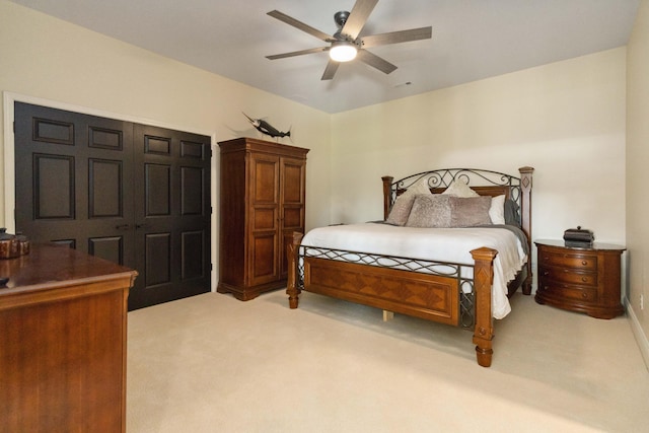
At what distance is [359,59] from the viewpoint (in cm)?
295

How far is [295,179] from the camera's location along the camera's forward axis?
437cm

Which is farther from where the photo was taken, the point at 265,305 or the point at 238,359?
the point at 265,305

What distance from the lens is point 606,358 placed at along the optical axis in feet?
7.47

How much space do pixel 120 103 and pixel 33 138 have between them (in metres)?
0.82

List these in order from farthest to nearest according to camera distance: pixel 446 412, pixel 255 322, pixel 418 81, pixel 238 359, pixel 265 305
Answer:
pixel 418 81 → pixel 265 305 → pixel 255 322 → pixel 238 359 → pixel 446 412

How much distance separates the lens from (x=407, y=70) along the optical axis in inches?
155

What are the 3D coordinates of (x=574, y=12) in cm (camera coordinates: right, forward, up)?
(219, 275, 179)

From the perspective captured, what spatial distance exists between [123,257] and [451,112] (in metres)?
4.57

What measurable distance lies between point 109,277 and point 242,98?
12.6 feet

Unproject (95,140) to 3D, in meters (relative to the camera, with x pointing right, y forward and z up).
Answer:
(-2.28, 3.11, 0.76)

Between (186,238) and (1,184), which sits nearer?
(1,184)

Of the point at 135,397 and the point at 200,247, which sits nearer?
the point at 135,397

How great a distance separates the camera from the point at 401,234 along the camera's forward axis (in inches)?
112

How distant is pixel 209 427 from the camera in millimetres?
1587

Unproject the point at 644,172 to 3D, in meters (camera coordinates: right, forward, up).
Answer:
(2.52, 2.46, 0.34)

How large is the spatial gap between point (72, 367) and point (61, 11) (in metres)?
3.24

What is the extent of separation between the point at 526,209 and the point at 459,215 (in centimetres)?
93

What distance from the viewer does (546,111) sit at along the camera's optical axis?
3791 mm

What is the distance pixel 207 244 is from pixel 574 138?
461 centimetres

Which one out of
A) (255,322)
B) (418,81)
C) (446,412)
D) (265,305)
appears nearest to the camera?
(446,412)

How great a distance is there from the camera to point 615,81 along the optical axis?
3402 mm

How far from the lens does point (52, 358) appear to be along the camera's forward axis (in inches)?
39.3
